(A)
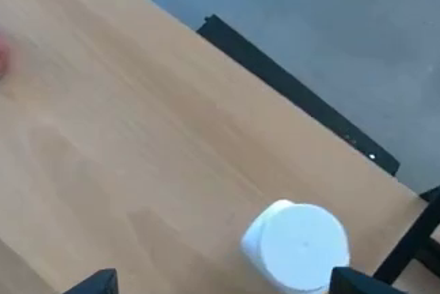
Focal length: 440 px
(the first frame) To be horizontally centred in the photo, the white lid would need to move left.
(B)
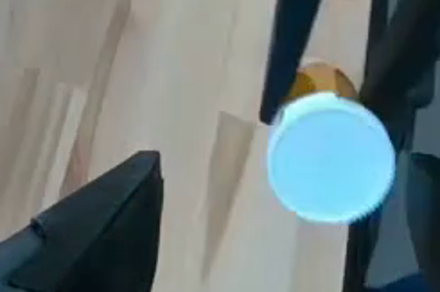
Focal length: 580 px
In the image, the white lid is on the right.
